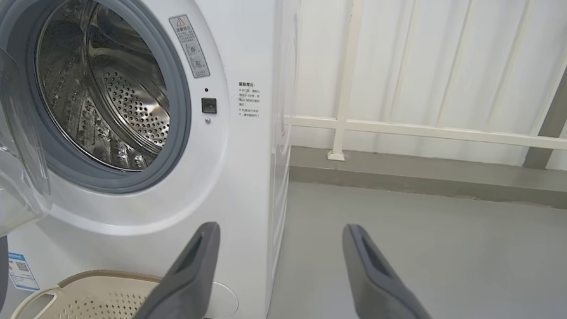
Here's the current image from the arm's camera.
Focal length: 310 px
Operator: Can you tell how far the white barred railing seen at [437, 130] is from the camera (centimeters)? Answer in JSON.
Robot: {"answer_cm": 118.8}
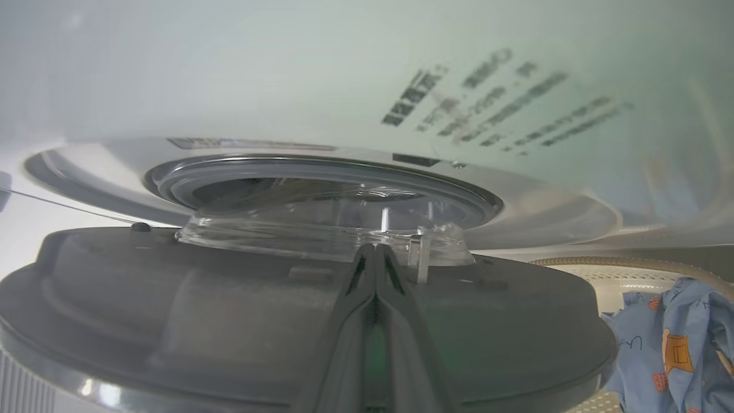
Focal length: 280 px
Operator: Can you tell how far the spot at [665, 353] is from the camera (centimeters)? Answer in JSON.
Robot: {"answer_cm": 28.8}
